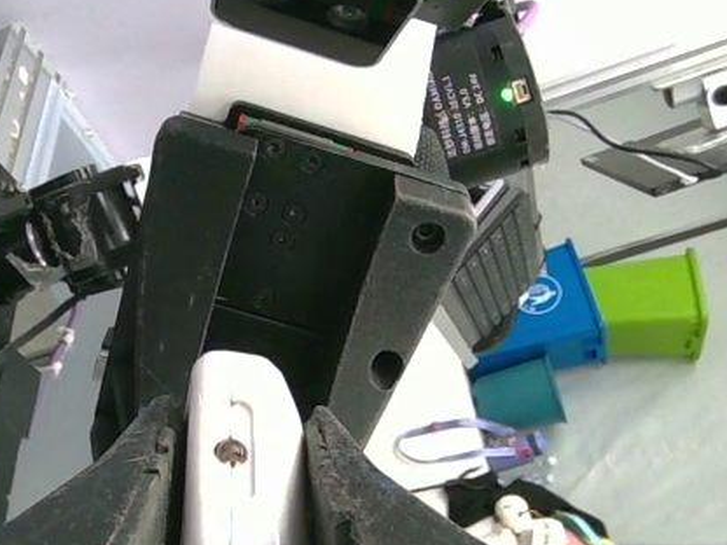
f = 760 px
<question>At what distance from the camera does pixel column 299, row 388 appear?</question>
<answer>around 0.203 m</answer>
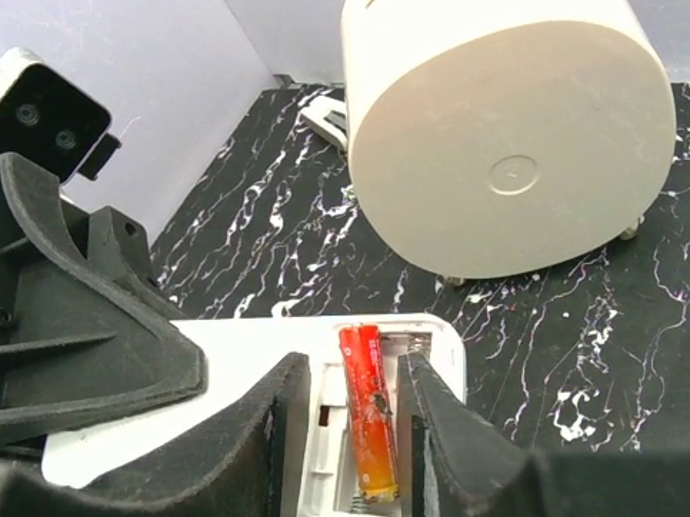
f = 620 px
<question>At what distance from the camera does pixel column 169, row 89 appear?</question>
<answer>around 0.834 m</answer>
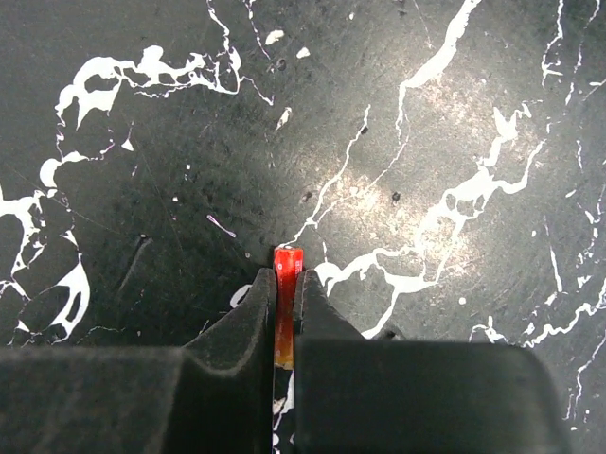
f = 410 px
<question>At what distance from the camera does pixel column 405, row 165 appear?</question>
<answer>around 0.155 m</answer>
